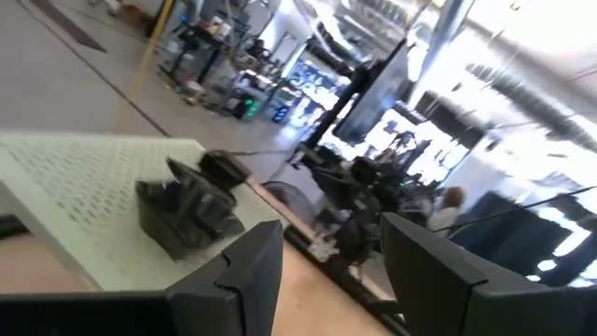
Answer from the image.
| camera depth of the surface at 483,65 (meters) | 3.92 |
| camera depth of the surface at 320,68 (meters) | 5.21 |
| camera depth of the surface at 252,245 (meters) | 0.08 |
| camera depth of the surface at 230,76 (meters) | 4.73 |
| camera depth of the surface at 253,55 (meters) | 4.90 |
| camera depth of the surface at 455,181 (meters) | 4.80 |
